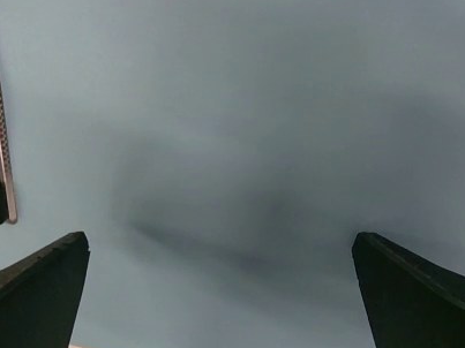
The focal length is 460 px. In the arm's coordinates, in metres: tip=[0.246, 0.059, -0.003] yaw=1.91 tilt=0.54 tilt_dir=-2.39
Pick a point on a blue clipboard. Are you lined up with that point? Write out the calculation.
Blue clipboard: at (255, 69)
Spot straight below the gripper: (228, 229)
Offset right in the image ≈ 0.009 m
Offset up in the image ≈ 0.055 m
Image right, in the arm's axes = (cos(yaw), sin(yaw)) = (cos(1.91), sin(1.91)) = (-0.333, 0.943)
Image up, in the arm's axes = (-sin(yaw), cos(yaw)) = (-0.943, -0.333)
Move = offset right × image right + offset up × image up = 0.009 × (-0.333, 0.943) + 0.055 × (-0.943, -0.333) = (-0.055, -0.010) m
New position = tip + move = (0.246, 0.059) + (-0.055, -0.010) = (0.191, 0.049) m
Length of the move = √((-0.055)² + (-0.010)²) = 0.056 m
Lined up (within 0.02 m)? 0.056 ≥ 0.02, so no
